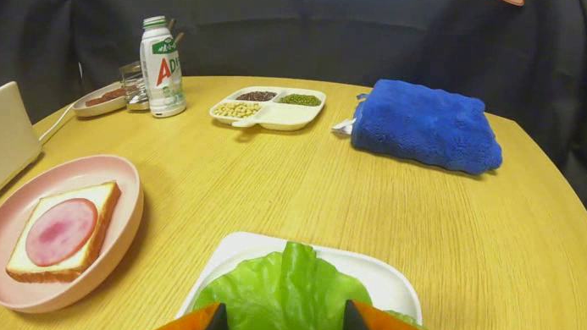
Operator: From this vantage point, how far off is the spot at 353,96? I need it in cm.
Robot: 57 centimetres
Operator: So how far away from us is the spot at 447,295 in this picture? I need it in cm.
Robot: 17 centimetres
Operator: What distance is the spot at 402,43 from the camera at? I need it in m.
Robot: 0.56 metres
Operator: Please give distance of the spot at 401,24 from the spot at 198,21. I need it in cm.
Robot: 51 centimetres
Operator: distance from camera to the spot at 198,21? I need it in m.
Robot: 0.60 metres
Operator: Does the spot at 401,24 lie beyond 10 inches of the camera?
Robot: yes
